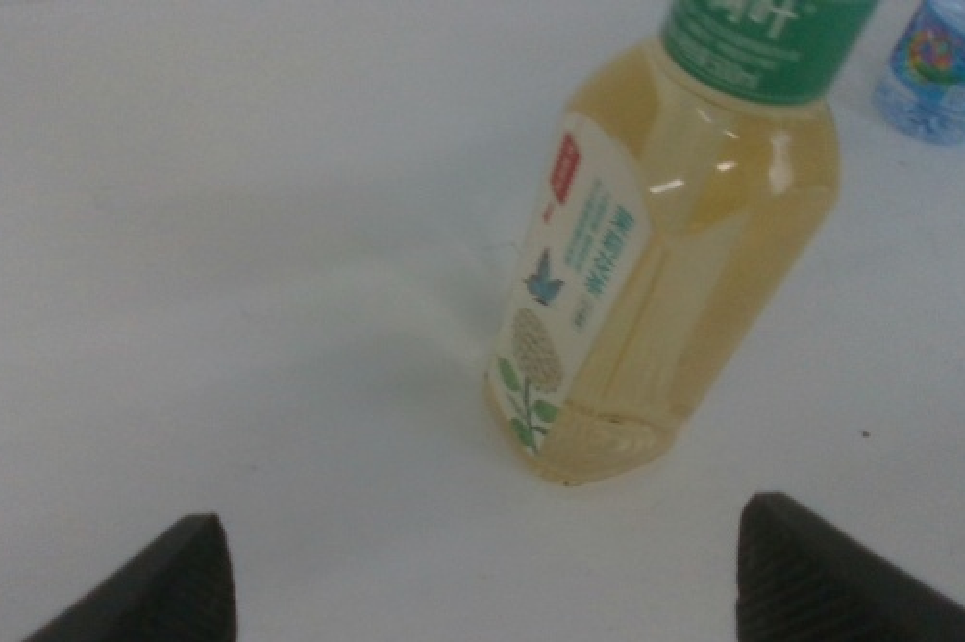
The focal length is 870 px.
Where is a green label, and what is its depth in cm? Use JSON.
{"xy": [762, 49], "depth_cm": 18.4}
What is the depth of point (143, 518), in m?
0.270
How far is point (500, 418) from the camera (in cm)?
30.6
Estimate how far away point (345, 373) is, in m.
0.317
